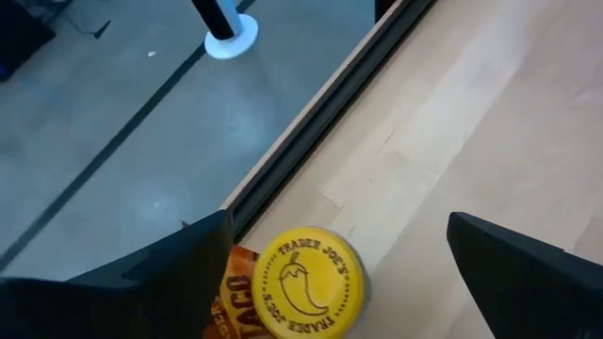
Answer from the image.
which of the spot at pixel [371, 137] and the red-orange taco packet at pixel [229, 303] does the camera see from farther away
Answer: the spot at pixel [371, 137]
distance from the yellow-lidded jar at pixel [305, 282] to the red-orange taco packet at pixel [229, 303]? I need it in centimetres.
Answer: About 4.3 cm apart.
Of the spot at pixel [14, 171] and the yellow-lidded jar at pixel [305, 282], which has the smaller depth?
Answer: The yellow-lidded jar at pixel [305, 282] is the nearer one.
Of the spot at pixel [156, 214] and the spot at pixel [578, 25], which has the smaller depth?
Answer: The spot at pixel [578, 25] is in front.
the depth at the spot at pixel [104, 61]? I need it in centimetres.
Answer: Around 175.6 cm.
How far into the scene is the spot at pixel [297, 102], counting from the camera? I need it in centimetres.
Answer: Looks like 133.5 cm.
